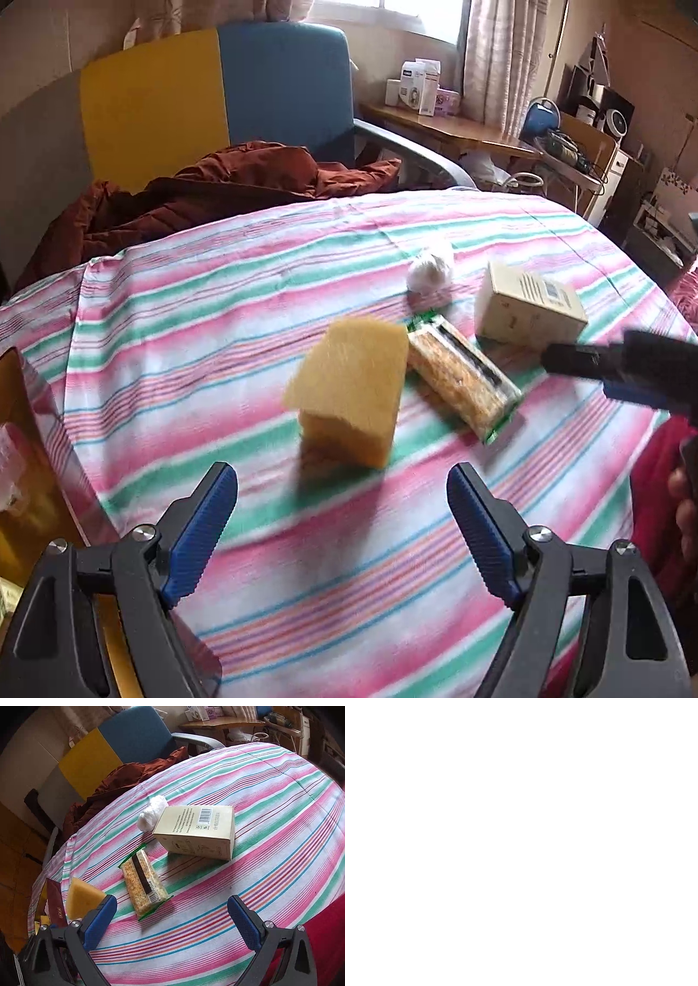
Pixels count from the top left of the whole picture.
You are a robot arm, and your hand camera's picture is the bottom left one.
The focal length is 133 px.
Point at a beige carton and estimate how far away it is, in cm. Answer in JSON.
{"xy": [197, 832], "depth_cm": 14.1}
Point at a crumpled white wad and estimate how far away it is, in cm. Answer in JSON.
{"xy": [153, 812], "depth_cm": 21.3}
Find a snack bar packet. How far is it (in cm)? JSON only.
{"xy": [143, 880], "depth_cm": 17.4}
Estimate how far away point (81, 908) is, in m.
0.143
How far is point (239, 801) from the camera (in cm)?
19.4
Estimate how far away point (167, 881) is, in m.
0.183
